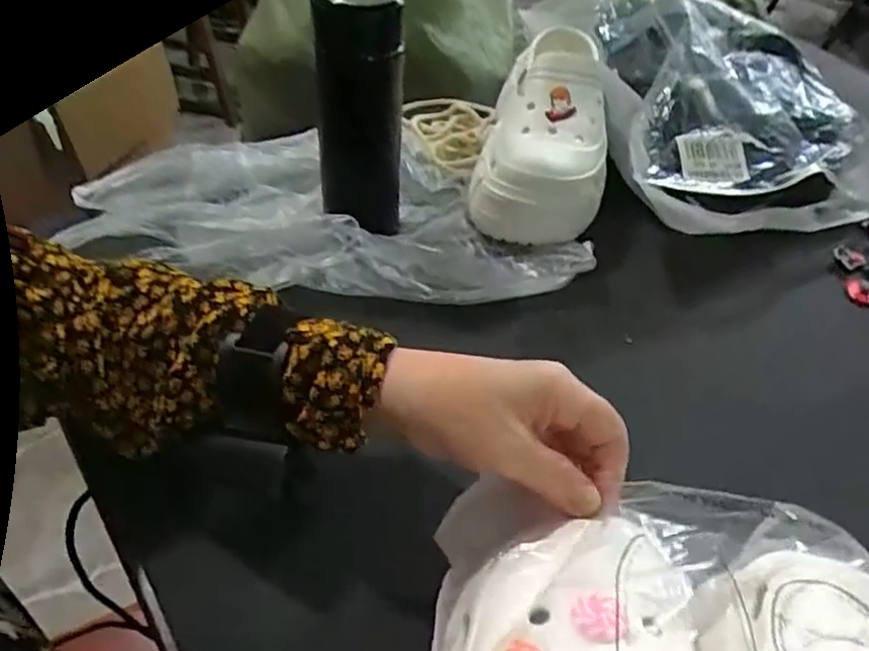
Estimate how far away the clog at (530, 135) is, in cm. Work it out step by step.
Endpoints: (579, 30), (521, 245)
True size ≈ 20.0 cm
Size in the image = √((579 - 521)² + (245 - 30)²) = 223 px
Focal length ≈ 680 px
Distance from the camera = focal length · true size / size in the image = 680 · 20.0 / 223 = 61.0 cm
